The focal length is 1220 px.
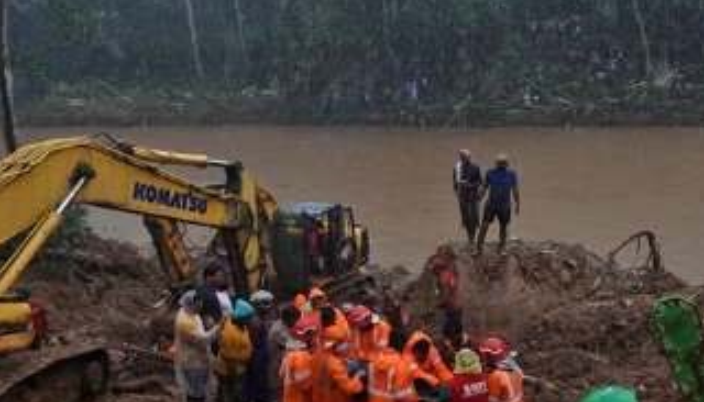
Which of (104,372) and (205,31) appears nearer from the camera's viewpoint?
(104,372)

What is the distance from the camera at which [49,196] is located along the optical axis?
11.7 m

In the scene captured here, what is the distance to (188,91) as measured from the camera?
4889cm

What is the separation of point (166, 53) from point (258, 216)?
126ft

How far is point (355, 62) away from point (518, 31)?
6.02m

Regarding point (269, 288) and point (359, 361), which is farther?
point (269, 288)

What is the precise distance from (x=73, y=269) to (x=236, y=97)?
1176 inches

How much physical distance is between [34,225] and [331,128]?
32.4m

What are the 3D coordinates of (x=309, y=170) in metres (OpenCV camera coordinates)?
(-1.17, -0.85, 34.19)

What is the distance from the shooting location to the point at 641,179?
2932 cm

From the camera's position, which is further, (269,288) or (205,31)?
(205,31)

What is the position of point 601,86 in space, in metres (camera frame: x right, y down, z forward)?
(8.61, -3.96, 41.47)

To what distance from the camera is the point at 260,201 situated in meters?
14.5

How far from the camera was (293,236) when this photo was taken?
1479cm

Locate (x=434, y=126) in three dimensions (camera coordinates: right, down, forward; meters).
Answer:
(2.87, -2.60, 42.20)

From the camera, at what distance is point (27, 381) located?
10.8 meters

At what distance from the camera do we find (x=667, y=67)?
41.6 meters

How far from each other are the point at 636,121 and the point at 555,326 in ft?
88.7

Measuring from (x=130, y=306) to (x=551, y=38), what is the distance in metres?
29.9

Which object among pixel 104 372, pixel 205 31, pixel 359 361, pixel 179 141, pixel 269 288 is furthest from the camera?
pixel 205 31

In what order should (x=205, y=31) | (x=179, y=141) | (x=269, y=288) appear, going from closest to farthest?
1. (x=269, y=288)
2. (x=179, y=141)
3. (x=205, y=31)

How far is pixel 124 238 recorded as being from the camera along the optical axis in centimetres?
2566

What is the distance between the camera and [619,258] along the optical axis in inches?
866
